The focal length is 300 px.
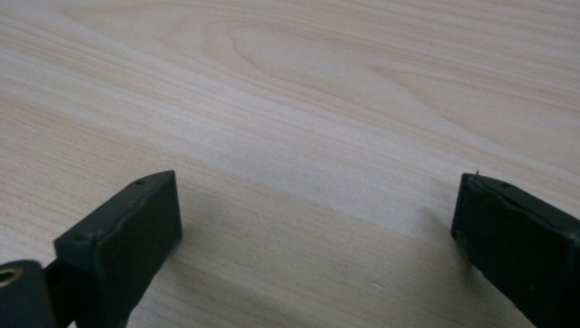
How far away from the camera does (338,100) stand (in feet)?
0.41

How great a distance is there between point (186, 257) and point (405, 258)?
7.1 centimetres

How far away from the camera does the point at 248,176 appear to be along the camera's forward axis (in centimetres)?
10.9

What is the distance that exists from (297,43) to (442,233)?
10.2 centimetres

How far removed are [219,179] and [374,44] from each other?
9.6 cm

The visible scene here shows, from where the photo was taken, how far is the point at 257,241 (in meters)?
0.10

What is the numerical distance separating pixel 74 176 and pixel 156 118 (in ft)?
0.12

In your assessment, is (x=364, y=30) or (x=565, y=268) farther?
(x=364, y=30)

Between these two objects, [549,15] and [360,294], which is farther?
[549,15]

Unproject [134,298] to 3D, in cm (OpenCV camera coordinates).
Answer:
(-3.4, 3.0, 6.5)

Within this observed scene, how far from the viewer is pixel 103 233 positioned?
0.06m

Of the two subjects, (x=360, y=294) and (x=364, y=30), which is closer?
(x=360, y=294)

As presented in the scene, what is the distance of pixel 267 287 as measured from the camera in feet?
0.30

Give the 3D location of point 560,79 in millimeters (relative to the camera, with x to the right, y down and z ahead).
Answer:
(120, -37, 131)

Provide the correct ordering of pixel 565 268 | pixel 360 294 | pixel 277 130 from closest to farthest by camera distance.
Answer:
pixel 565 268
pixel 360 294
pixel 277 130

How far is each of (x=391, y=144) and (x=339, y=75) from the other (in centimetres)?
3.9

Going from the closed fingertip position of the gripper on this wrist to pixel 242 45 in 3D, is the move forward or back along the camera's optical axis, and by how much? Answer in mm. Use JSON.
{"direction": "forward", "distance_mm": 28}

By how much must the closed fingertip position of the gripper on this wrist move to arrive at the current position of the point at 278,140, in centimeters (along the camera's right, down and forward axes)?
(-1.3, -1.6, 0.4)

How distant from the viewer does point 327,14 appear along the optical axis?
0.495 ft

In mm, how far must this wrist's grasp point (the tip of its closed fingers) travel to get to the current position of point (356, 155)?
19

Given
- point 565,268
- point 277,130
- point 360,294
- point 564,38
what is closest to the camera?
point 565,268

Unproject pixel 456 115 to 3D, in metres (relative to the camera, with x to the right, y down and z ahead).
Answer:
(0.069, -0.020, 0.122)

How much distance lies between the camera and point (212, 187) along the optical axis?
4.20 inches

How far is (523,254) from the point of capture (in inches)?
2.52

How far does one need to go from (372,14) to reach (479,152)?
0.09m

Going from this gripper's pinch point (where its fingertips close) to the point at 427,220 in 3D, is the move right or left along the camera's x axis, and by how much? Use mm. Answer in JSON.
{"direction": "right", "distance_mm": 38}

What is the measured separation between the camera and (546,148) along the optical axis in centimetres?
11.5
